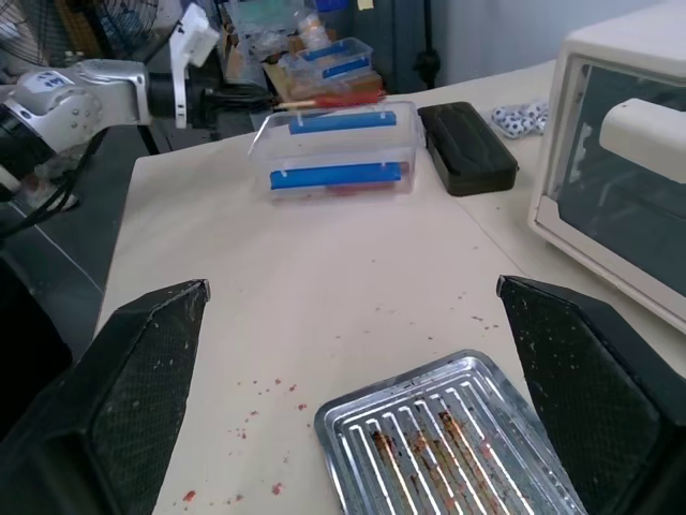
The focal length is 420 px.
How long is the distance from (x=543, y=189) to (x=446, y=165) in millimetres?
158

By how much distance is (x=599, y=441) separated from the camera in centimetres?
6.6

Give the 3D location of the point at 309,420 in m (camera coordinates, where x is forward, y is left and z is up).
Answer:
(0.310, 0.020, -0.118)

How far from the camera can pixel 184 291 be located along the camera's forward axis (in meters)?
0.090

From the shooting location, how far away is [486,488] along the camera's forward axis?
0.258 meters

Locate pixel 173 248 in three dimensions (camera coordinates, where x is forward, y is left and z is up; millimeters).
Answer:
(501, 193, 12)

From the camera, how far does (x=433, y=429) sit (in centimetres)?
29.0

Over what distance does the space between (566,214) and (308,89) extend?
732 millimetres

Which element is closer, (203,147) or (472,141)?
(472,141)

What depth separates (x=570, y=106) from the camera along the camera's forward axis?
1.073ft

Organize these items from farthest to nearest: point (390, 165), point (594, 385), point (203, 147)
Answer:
point (203, 147)
point (390, 165)
point (594, 385)

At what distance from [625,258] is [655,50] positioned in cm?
15.2

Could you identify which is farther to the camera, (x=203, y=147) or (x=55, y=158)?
(x=203, y=147)

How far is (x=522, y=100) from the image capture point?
691mm

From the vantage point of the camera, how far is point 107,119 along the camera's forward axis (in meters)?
0.429

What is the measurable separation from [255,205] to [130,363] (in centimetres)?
50.3

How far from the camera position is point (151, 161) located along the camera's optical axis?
2.331 ft

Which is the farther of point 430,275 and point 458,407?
point 430,275

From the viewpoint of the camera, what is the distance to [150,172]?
674 millimetres

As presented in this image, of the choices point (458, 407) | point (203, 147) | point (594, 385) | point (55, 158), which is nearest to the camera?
point (594, 385)

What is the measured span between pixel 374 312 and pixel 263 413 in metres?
0.130

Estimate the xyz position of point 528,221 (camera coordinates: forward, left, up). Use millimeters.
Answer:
(407, -185, 36)

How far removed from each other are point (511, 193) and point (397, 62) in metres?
0.613
